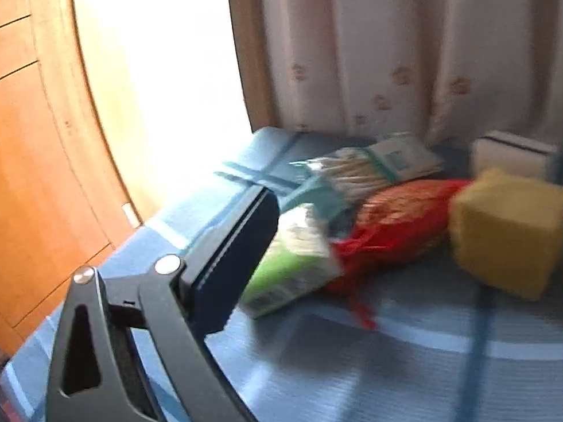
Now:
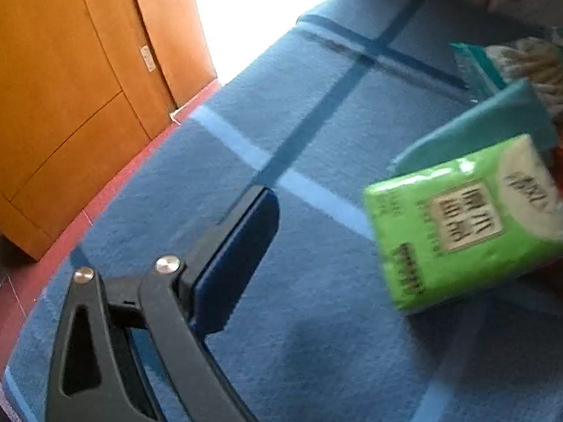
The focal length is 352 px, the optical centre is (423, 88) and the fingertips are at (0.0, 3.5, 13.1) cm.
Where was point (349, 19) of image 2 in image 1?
[245, 159]
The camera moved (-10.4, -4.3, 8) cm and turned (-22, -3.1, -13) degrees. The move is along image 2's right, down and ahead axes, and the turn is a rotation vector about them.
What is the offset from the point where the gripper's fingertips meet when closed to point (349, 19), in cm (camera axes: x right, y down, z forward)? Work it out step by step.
Same point in image 1: (245, 159)
Lens distortion: too large to triangulate
Estimated depth ≈ 23.6 cm
Right of the camera ≈ -5.2 cm
Down from the camera ≈ -4.8 cm
Offset = (right, down, depth) - fingertips = (-5.2, -4.8, 23.6) - (0.0, 3.5, 13.1) = (-5.2, -8.3, 10.5) cm
If I closed now, would that point be between the fingertips? no
